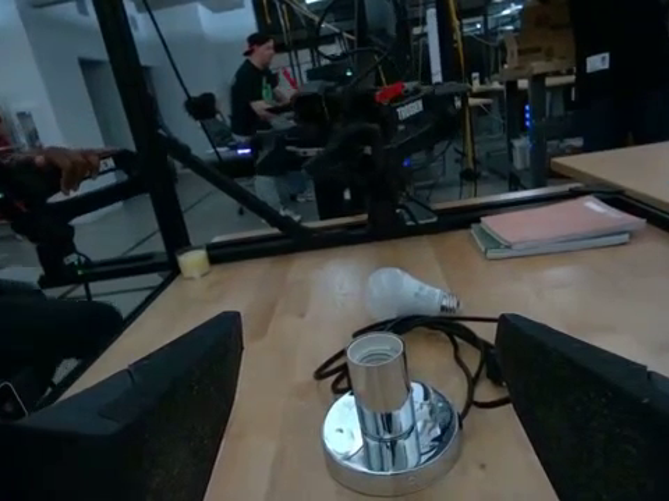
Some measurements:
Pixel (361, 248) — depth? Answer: 30.1 in
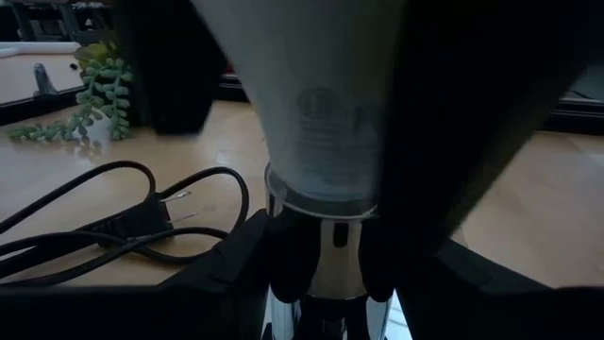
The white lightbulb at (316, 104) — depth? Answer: 2.1 in
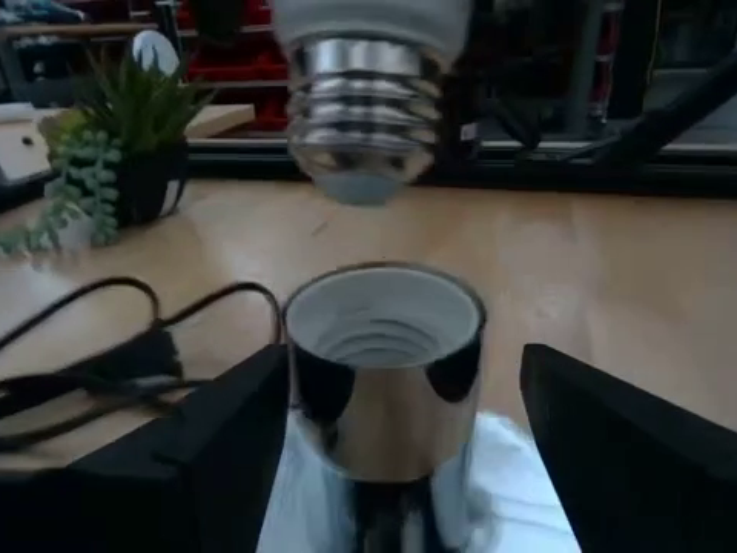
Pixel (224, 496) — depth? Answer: 2.8 in
